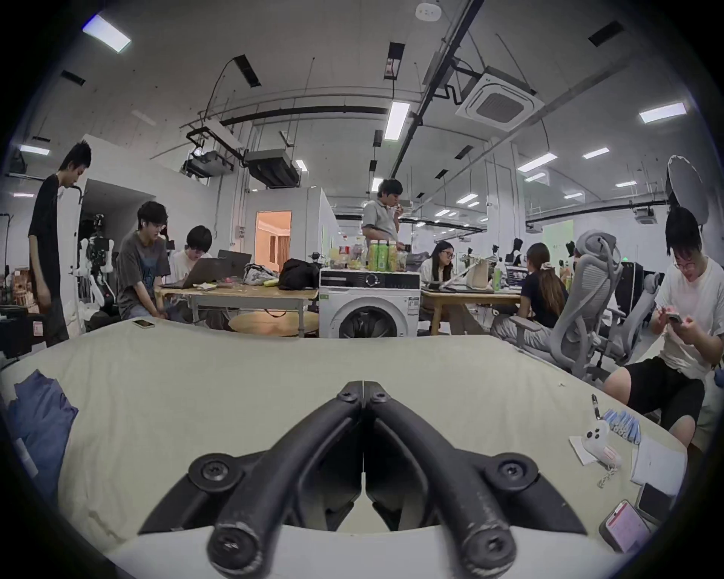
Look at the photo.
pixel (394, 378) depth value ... 1.8 feet
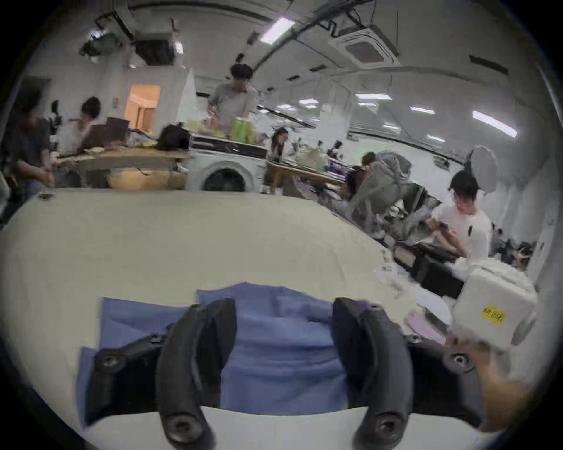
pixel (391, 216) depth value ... 5.7 feet
